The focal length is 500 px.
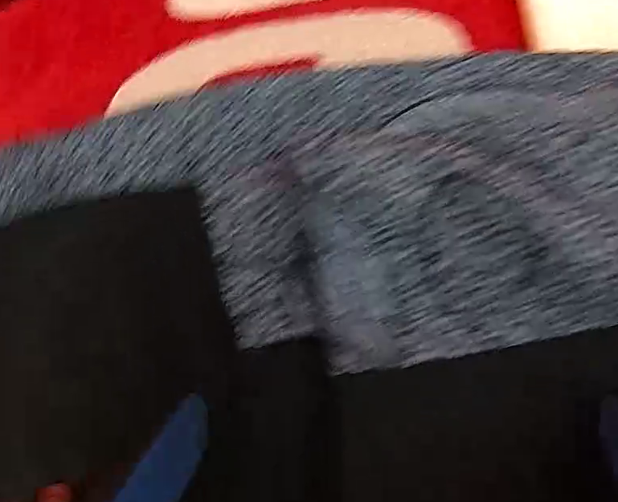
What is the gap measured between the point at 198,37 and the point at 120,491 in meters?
0.177

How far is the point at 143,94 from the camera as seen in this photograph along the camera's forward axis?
19.3 centimetres

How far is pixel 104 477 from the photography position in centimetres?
8.1

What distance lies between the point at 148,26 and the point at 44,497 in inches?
7.63

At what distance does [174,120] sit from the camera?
0.147 meters

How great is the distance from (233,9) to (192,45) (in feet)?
0.077

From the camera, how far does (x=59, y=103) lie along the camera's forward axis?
204mm

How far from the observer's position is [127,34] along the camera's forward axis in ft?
0.664

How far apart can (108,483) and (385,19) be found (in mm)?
179

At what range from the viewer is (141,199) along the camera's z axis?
0.148m

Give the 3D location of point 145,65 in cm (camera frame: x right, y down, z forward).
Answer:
(-7.4, -7.9, 19.8)

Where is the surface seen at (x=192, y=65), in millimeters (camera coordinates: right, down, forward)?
(-51, -76, 192)

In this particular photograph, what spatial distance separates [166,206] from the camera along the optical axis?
145mm

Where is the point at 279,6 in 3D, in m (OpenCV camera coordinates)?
(-0.016, -0.102, 0.191)

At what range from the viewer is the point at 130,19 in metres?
0.203

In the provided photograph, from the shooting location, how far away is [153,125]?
0.488ft
